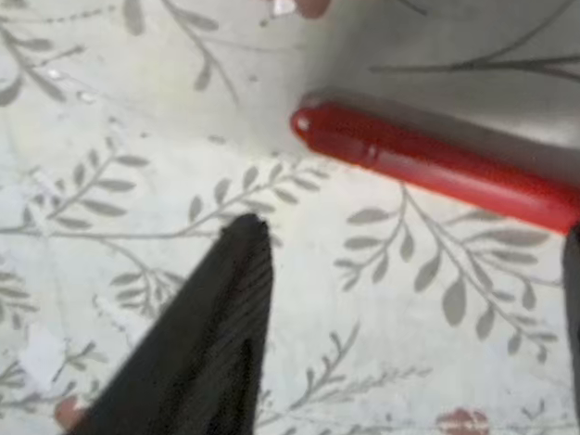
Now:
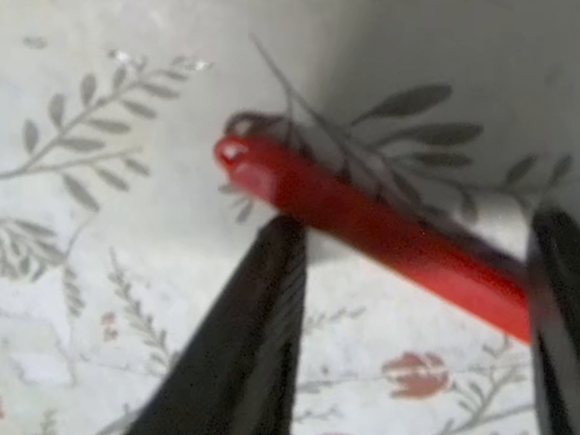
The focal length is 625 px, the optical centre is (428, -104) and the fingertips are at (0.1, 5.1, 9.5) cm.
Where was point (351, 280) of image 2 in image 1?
[424, 345]
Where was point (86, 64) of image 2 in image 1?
[253, 159]
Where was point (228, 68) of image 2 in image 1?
[362, 172]
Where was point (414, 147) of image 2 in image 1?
[494, 245]
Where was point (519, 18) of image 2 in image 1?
out of view
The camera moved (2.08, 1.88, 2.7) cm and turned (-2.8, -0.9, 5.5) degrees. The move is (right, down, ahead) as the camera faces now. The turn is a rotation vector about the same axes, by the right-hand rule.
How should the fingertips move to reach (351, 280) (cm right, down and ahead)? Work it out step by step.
Match in image 1: (424, 345)
Lens distortion: small
With the camera's turn undone = (424, 345) rotated by (2.8, 0.9, -5.5) degrees = (474, 298)
Disparity in x = 474 - 351 = 123 px
Pixels from centre = 474 - 428 = 46 px
Depth = (focal length * move right - pixels from centre * move ahead) / disparity = (625 * 2.08 - 46 * 2.7) / 123 = (1300 - 124.2) / 123 = 1175.8 / 123 = 9.6 cm
Right of the camera ~ -1.2 cm
Down from the camera ~ 5.5 cm
From the fingertips = (right, down, depth) - fingertips = (-1.2, 5.5, 9.6) - (0.1, 5.1, 9.5) = (-1.3, 0.4, 0.1) cm
Between the fingers? yes
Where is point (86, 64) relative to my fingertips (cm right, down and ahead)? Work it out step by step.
Match in image 1: (253, 159)
Lens distortion: small
With the camera's turn undone = (253, 159) rotated by (2.8, 0.9, -5.5) degrees = (291, 137)
Disparity in x = 291 - 86 = 205 px
Pixels from centre = 291 - 428 = -137 px
Depth = (focal length * move right - pixels from centre * move ahead) / disparity = (625 * 2.08 - (-137) * 2.7) / 205 = (1300 - (-369.9)) / 205 = 1669.9 / 205 = 8.1 cm
Right of the camera = (x - centre x) * depth / focal length = (86 - 428) * 8.1 / 625 = -4.4 cm
Down from the camera = (y - centre y) * depth / focal length = (64 - (-104)) * 8.1 / 625 = 2.2 cm
From the fingertips = (right, down, depth) - fingertips = (-4.4, 2.2, 8.1) - (0.1, 5.1, 9.5) = (-4.5, -2.9, -1.4) cm
Between the fingers? no
